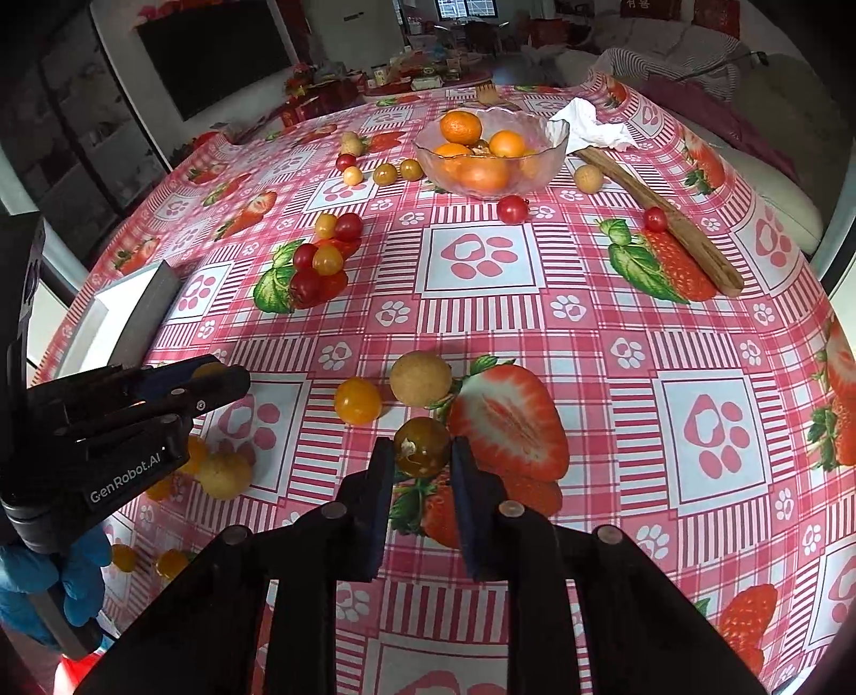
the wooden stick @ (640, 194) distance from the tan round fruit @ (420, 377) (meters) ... 0.24
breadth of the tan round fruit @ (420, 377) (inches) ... 1
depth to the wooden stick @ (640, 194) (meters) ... 0.20
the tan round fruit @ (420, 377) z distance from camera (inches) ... 5
